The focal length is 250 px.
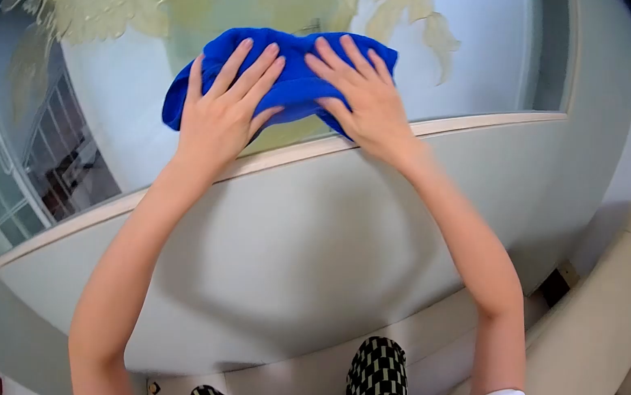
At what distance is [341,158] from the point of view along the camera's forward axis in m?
0.335

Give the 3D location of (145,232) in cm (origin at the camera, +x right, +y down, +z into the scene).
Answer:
(-15.7, 3.1, 19.2)

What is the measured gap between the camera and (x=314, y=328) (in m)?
0.693

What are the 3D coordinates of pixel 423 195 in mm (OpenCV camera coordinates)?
(122, -3, 265)

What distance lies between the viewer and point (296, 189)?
0.340m

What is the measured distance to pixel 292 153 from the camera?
31.9cm

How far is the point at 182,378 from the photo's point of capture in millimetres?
683

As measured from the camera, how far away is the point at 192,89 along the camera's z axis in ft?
0.730

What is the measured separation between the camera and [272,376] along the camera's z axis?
736mm

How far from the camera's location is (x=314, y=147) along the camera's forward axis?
1.059 ft

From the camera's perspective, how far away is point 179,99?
221mm

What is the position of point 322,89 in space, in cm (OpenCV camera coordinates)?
(0.8, -11.4, 25.0)
